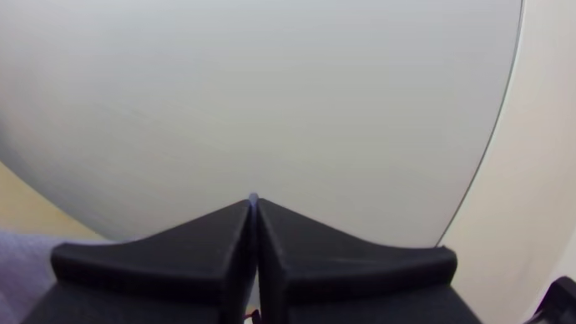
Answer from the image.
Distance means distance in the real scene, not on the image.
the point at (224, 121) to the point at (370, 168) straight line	0.35 m.
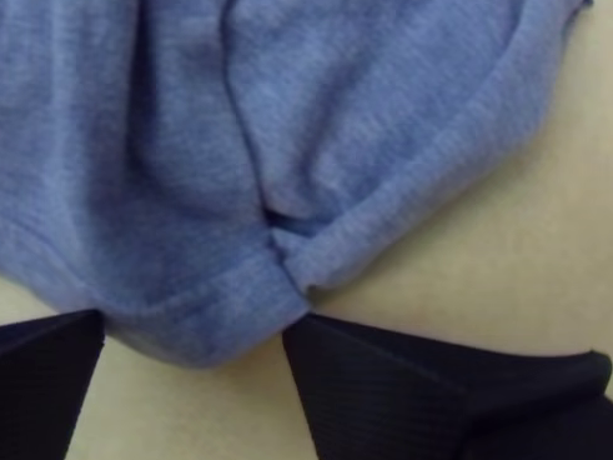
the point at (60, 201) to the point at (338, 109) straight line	0.07 m.
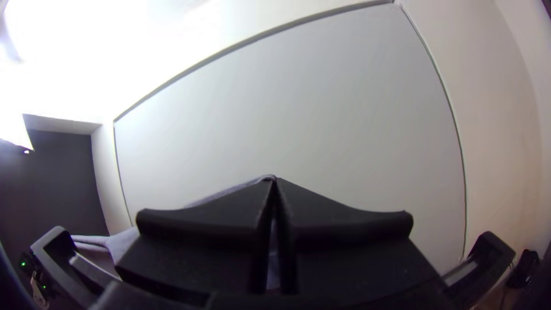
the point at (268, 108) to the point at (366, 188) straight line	0.47 m.
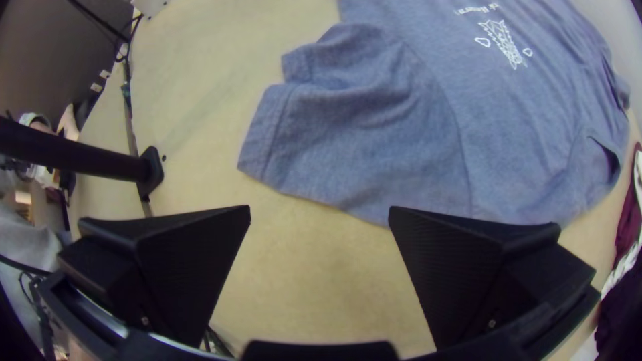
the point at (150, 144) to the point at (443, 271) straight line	0.30 m.
